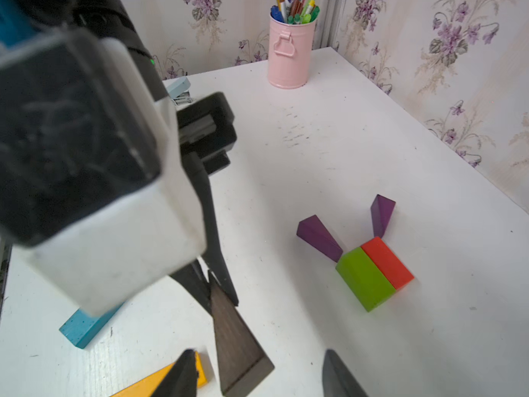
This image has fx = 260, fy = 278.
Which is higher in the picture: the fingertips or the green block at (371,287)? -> the green block at (371,287)
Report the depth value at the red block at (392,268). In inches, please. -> 11.7 inches
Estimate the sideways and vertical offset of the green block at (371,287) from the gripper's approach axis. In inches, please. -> 5.1 inches to the right, 4.1 inches down
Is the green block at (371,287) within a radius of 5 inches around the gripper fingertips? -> no
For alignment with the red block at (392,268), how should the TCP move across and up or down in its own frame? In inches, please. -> 6.2 inches to the right, 3.7 inches down
